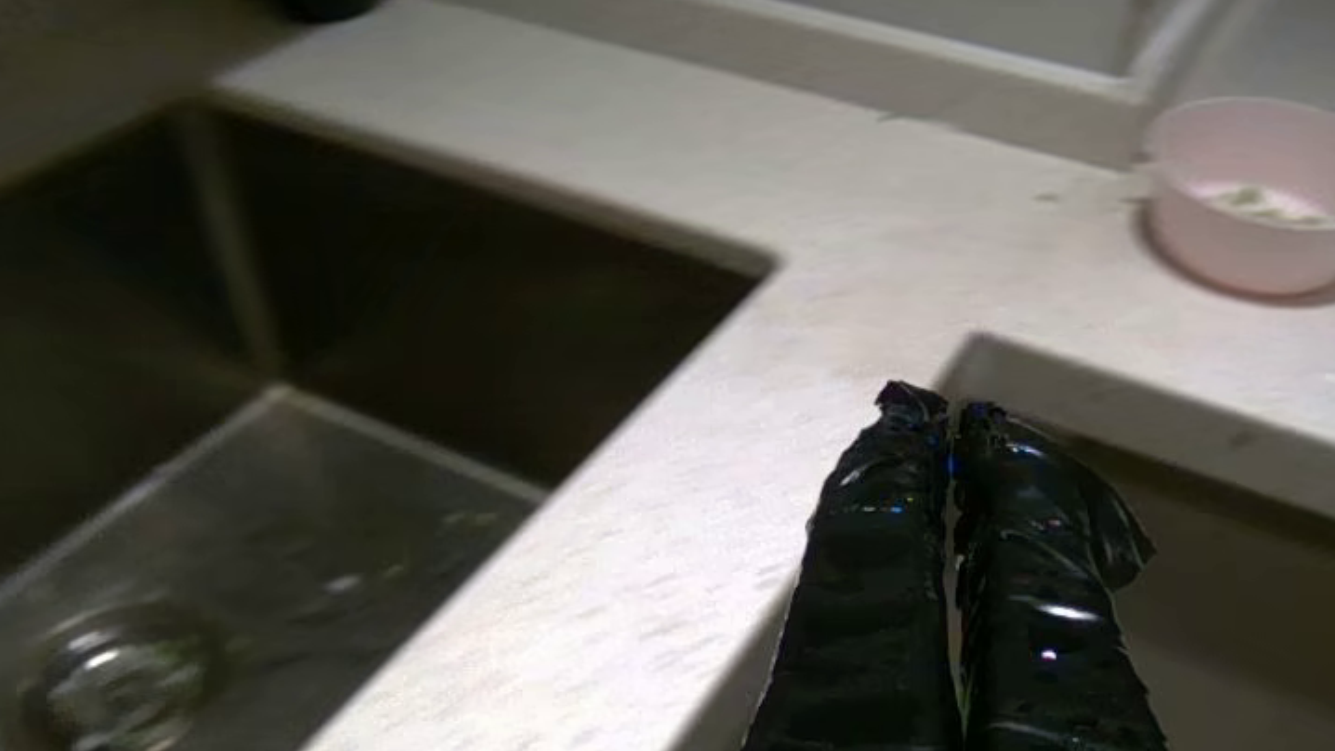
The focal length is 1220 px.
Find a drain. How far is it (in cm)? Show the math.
Pixel: (121, 683)
Edge pixels: (23, 703), (216, 665)
Size in pixels = √((216 - 23)² + (703 - 665)²) = 197 px
Actual size ≈ 9.9 cm
Distance from the camera = focal length · actual size / size in pixels = 1220 · 9.9 / 197 = 61.3 cm
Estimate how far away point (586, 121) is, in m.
0.67
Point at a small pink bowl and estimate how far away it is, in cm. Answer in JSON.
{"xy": [1278, 186], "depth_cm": 62.8}
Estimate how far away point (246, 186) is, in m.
0.73
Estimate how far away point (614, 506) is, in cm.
45.3
